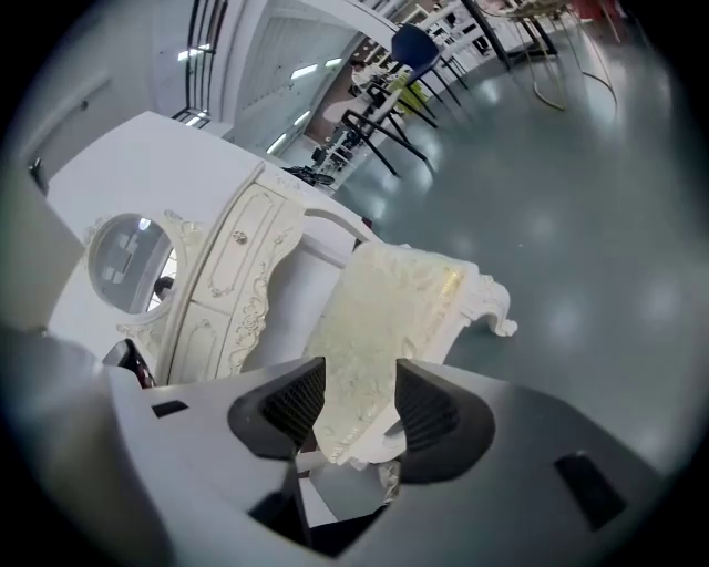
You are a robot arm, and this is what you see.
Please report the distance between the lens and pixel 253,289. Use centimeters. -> 42.4 centimeters
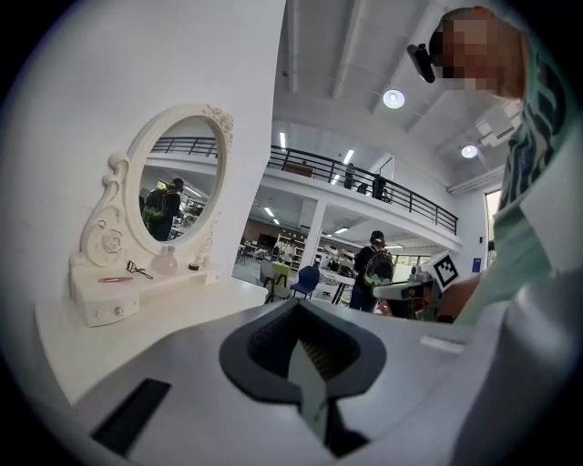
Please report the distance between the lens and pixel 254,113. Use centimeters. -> 77.2 centimeters
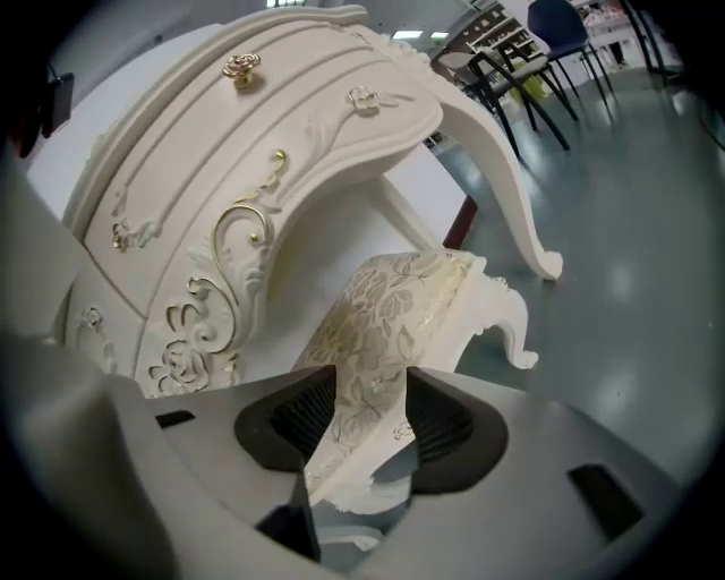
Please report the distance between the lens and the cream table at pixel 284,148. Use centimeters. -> 10.1 centimeters
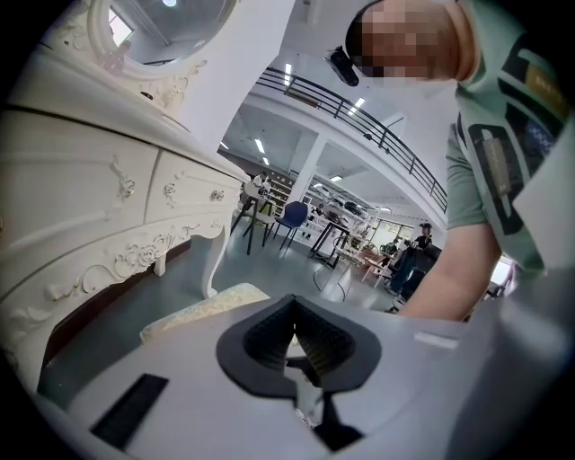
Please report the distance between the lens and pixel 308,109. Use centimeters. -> 233.3 centimeters
